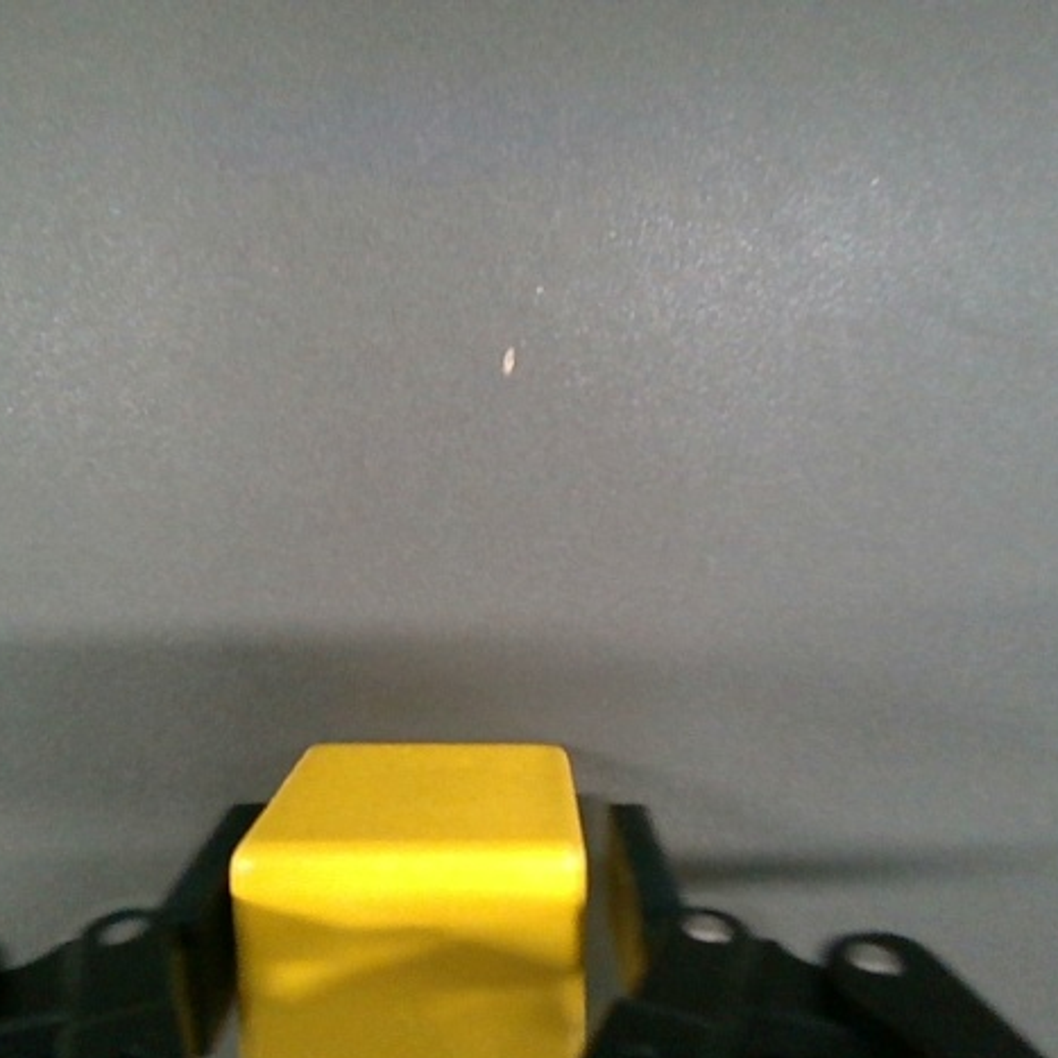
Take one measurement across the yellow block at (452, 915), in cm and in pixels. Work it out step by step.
True size ≈ 4.8 cm
Edge pixels: (234, 915), (581, 915)
Apparent size = 581 - 234 = 347 px
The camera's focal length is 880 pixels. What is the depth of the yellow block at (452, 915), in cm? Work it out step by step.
Distance = focal length * true size / apparent size = 880 * 4.8 / 347 = 12.2 cm
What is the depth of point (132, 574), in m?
0.17
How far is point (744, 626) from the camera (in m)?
0.17
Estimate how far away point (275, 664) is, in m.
0.17
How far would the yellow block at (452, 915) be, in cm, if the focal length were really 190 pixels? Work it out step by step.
Distance = focal length * true size / apparent size = 190 * 4.8 / 347 = 2.6 cm
